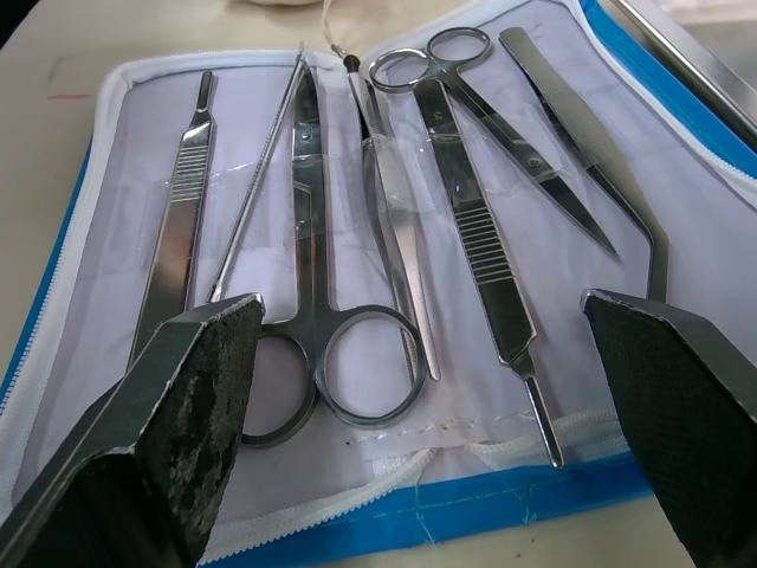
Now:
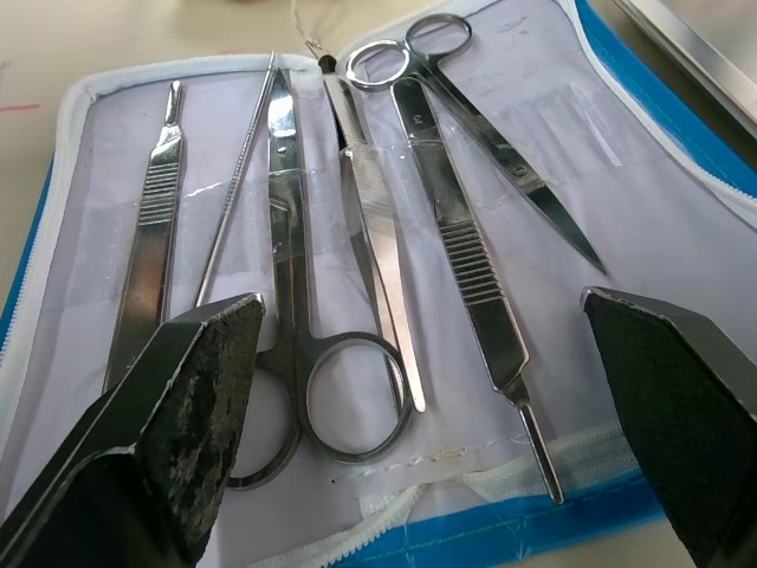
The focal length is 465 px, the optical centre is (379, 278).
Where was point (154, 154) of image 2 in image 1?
[185, 137]
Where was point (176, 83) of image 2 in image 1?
[208, 72]
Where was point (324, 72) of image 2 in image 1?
[349, 71]
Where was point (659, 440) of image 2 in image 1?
on the gripper
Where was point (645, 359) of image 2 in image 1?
on the gripper
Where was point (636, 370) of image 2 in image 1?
on the gripper
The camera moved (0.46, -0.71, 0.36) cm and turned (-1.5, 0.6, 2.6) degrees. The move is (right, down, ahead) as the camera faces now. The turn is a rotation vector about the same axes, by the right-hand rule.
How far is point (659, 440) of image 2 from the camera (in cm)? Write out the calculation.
In image 1: it moves with the camera, so can't triangulate
Depth by eye ≈ 7.2 cm
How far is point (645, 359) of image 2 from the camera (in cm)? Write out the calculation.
In image 1: it moves with the camera, so can't triangulate
Depth by eye ≈ 7.6 cm
